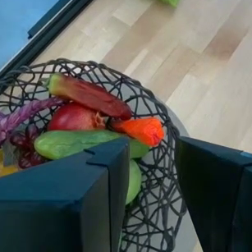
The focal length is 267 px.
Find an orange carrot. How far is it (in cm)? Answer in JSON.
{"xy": [141, 130], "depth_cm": 33.2}
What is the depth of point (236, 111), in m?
0.463
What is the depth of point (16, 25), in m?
1.469
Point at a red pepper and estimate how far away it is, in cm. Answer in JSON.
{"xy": [88, 93], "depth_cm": 36.9}
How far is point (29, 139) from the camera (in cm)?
34.1
